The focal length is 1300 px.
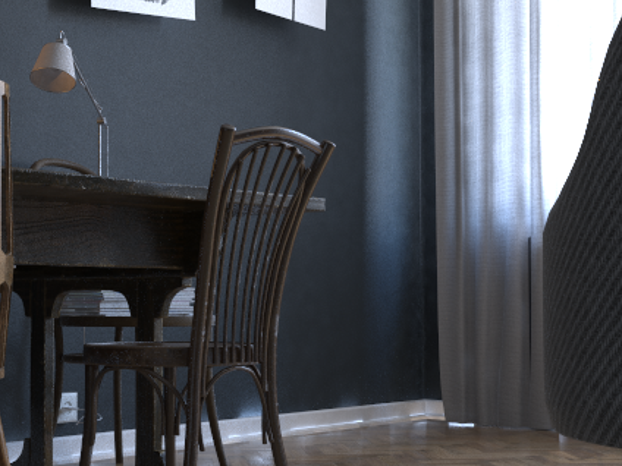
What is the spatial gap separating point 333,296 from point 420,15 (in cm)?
136

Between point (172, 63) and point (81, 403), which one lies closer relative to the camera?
point (81, 403)

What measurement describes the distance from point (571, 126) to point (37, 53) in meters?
2.08

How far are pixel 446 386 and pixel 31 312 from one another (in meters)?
2.33

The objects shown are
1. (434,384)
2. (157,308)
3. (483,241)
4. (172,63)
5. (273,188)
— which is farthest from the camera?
(434,384)

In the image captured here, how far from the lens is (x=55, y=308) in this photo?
326cm

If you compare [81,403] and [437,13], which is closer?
[81,403]

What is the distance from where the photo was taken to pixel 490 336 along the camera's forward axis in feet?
16.9

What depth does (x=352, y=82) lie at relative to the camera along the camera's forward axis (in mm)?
5213

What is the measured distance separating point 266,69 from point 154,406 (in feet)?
6.72

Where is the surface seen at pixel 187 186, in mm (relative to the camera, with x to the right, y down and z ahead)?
(-251, -94, 2632)

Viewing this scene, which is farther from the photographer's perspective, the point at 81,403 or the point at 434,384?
the point at 434,384

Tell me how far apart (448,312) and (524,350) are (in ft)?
1.17

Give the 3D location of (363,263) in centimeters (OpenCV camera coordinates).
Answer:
(21, 12, 522)

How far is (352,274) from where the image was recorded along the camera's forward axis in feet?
16.9

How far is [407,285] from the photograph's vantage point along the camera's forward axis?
5.46m

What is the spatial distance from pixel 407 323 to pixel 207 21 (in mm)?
1626

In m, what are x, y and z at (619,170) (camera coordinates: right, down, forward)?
(0.26, -0.05, 1.12)

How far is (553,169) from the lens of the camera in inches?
198

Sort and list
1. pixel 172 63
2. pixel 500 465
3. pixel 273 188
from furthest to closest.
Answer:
1. pixel 273 188
2. pixel 172 63
3. pixel 500 465

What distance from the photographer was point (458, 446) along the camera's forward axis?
4.41m

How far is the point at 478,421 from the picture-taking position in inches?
202

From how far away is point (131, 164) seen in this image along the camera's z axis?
4.23 meters
